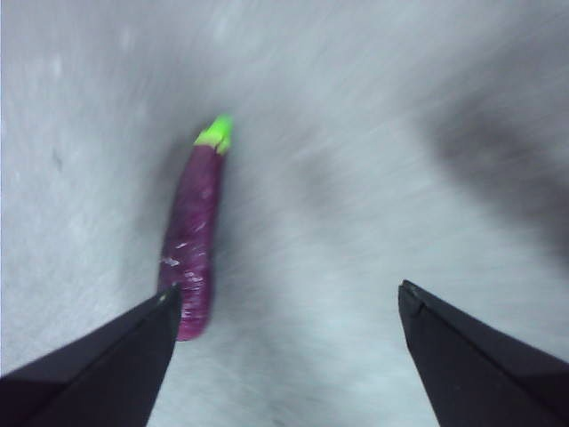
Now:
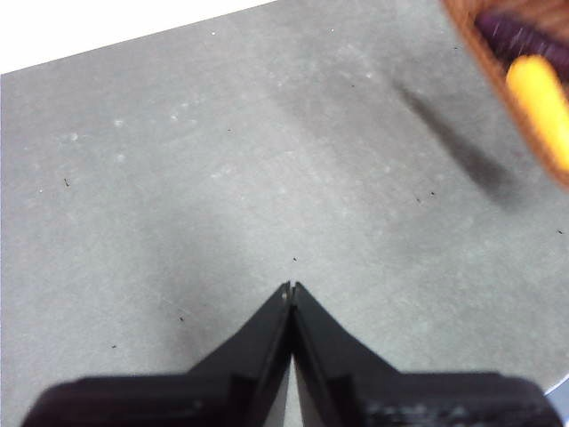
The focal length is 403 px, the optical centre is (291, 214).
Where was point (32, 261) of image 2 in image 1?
[34, 309]
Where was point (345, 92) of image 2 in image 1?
out of view
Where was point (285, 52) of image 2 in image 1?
out of view
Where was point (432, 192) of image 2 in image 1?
out of view
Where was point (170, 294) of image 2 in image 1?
[252, 374]
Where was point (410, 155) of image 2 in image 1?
out of view
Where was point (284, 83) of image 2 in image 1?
out of view
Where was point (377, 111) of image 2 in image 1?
out of view
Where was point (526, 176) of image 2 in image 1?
out of view
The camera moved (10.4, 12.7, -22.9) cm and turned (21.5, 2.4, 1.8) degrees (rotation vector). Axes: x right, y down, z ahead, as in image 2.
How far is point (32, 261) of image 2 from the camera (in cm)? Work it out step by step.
Match in image 1: (34, 309)
Lens distortion: small
With the camera's turn undone = (34, 309) rotated by (-21.5, -2.4, -1.8) degrees = (-37, 512)
Shift in y = 512 - 261 = 251 px
Pixels from centre = 512 - 214 = 298 px
Depth = (focal length × move down - pixels from centre × move ahead) / shift = (403 × 12.7 - 298 × (-22.9)) / 251 = (5118.1 - (-6824.2)) / 251 = 11942.3 / 251 = 47.6 cm
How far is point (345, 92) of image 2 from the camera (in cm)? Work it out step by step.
Match in image 1: out of view, so can't triangulate
Depth by eye ≈ 65.8 cm
